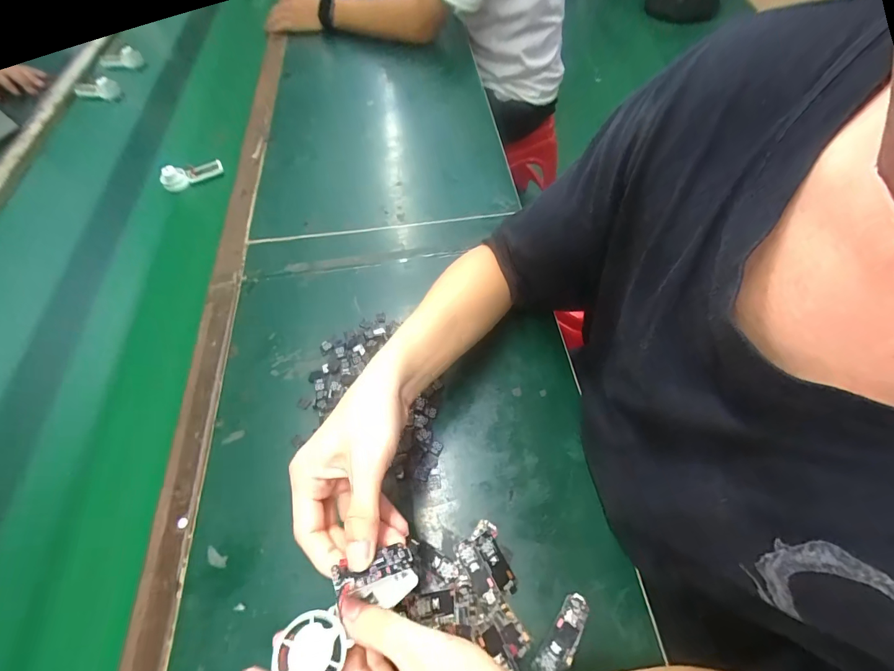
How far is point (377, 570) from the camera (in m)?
0.242
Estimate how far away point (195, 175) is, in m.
0.605
